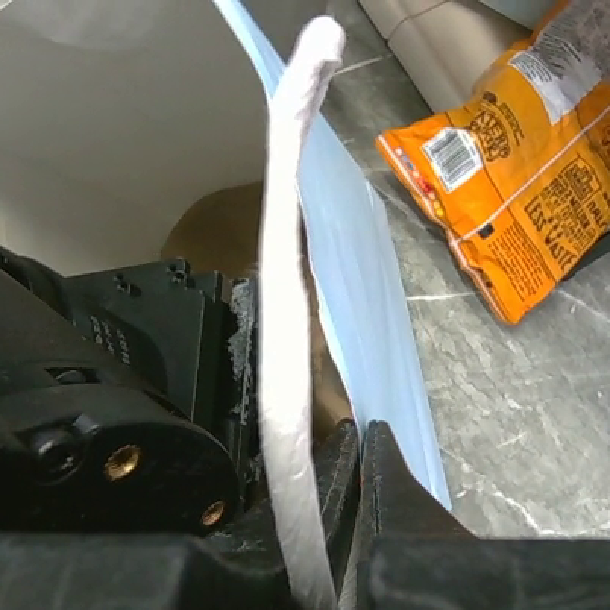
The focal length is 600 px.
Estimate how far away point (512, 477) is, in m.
0.48
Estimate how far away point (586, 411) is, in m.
0.51
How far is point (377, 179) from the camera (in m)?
0.47
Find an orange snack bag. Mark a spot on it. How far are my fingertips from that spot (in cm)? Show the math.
Where the fingertips would meet: at (363, 435), depth ≈ 14.9 cm
Orange snack bag: at (527, 170), depth ≈ 44.3 cm
Ahead = object depth − fingertip depth = 44.3 − 14.9 = 29.4 cm
Right of the fingertips ≈ 11.1 cm
Down from the fingertips ≈ -16.0 cm
Total distance = √(ahead² + right² + down²) = √(29.4² + 11.1² + (-16.0)²) = 35.3 cm
